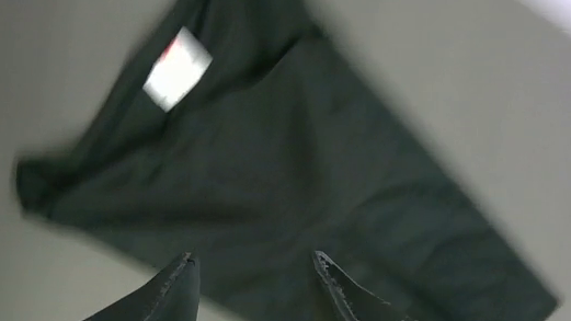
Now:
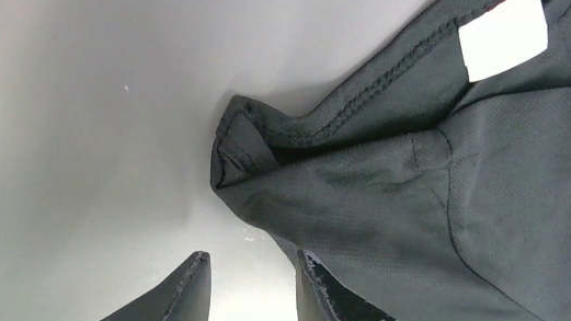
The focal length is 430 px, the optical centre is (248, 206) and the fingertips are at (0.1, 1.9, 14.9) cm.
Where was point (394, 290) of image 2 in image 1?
[174, 242]
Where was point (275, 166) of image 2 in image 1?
[60, 192]
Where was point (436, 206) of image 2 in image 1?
[185, 182]
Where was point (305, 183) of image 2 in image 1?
[84, 194]
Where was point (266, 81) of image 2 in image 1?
[39, 143]
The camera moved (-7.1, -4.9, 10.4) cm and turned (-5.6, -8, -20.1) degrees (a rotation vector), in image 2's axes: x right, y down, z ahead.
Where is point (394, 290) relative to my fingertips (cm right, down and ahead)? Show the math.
In image 1: (174, 242)
Lens distortion: small
Corrected for the turn = (174, 242) rotated by (5.6, 8, 20.1) degrees = (233, 184)
Shift in x = 233 - 394 = -161 px
Pixels from centre = 233 - 248 = -15 px
Depth = (focal length * move right - pixels from centre * move ahead) / shift = (430 * (-7.1) - (-15) * 10.4) / (-161) = (-3053 - (-156)) / (-161) = -2897 / (-161) = 18.0 cm
Right of the camera = (x - centre x) * depth / focal length = (394 - 248) * 18.0 / 430 = 6.1 cm
Down from the camera = (y - centre y) * depth / focal length = (290 - 206) * 18.0 / 430 = 3.5 cm
From the fingertips = (right, down, depth) - fingertips = (6.1, 3.5, 18.0) - (0.1, 1.9, 14.9) = (6.0, 1.6, 3.1) cm
Between the fingers? no
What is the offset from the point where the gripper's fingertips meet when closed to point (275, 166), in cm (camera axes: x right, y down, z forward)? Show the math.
In image 1: (60, 192)
Lens distortion: small
Corrected for the turn = (60, 192) rotated by (5.6, 8, 20.1) degrees = (147, 100)
Shift in x = 147 - 275 = -128 px
Pixels from centre = 147 - 248 = -101 px
Depth = (focal length * move right - pixels from centre * move ahead) / shift = (430 * (-7.1) - (-101) * 10.4) / (-128) = (-3053 - (-1050.4)) / (-128) = -2002.6 / (-128) = 15.6 cm
Right of the camera = (x - centre x) * depth / focal length = (275 - 248) * 15.6 / 430 = 1.0 cm
Down from the camera = (y - centre y) * depth / focal length = (166 - 206) * 15.6 / 430 = -1.5 cm
From the fingertips = (right, down, depth) - fingertips = (1.0, -1.5, 15.6) - (0.1, 1.9, 14.9) = (0.9, -3.4, 0.7) cm
Between the fingers? no
